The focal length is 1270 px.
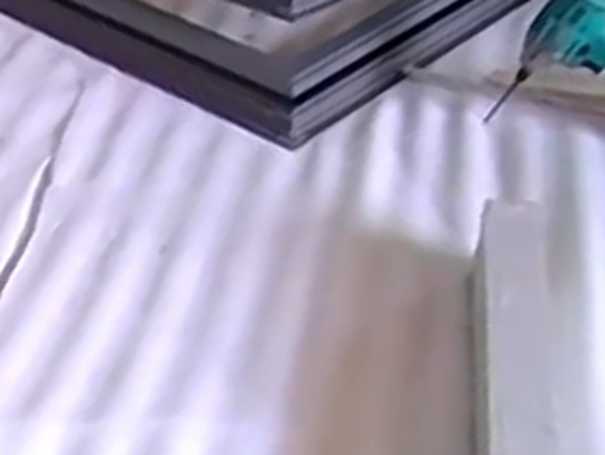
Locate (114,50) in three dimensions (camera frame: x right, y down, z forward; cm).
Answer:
(-25.7, -24.1, 172.7)

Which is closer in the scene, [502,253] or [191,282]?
[502,253]

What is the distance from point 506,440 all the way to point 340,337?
0.825ft

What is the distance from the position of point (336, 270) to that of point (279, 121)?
0.296m

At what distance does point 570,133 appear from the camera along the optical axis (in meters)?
1.516

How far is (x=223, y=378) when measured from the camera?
4.011 feet

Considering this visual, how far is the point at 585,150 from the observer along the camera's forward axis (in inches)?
58.30

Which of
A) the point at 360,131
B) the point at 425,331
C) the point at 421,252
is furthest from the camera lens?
the point at 360,131

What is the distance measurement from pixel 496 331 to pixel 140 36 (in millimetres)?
779

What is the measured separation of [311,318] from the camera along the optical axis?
1249mm

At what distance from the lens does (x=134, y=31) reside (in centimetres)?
171.1

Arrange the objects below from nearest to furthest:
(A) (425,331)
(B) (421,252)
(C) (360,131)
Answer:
(A) (425,331) → (B) (421,252) → (C) (360,131)

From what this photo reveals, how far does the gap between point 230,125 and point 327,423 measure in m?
0.527

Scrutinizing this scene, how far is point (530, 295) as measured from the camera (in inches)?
47.03

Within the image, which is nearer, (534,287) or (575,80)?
(534,287)

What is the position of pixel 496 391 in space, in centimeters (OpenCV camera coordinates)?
(15.8, 13.4, 104.6)

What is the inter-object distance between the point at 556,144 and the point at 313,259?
337mm

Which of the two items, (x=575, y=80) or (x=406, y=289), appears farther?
(x=575, y=80)

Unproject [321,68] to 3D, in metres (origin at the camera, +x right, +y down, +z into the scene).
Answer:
(0.023, -0.194, 1.575)

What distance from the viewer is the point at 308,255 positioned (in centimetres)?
134.8

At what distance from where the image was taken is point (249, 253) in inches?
54.17

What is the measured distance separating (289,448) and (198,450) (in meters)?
0.082

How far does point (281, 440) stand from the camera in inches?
44.82
